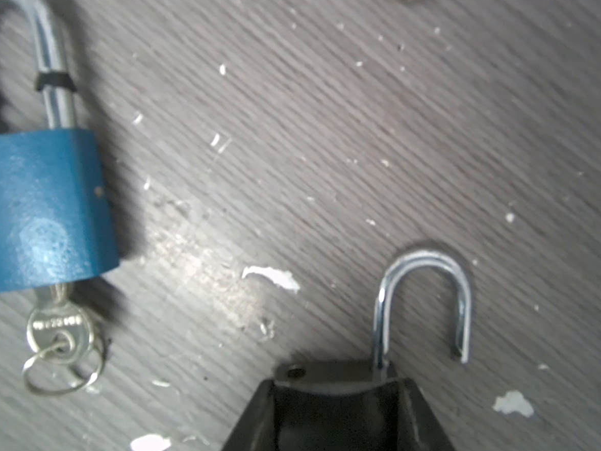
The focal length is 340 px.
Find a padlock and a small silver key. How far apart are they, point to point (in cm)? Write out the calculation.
Padlock: pixel (18, 185), depth ≈ 8.0 cm
Small silver key: pixel (58, 325), depth ≈ 8.9 cm
Difference in the image plane ≈ 3.4 cm
Depth difference = 8.9 - 8.0 = 0.9 cm
Straight-line distance = √(difference in the image plane² + depth difference²) = √(3.4² + 0.9²) = 3.5 cm
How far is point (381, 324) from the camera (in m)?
0.09
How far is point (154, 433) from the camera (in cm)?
10.0
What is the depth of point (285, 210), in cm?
9.3
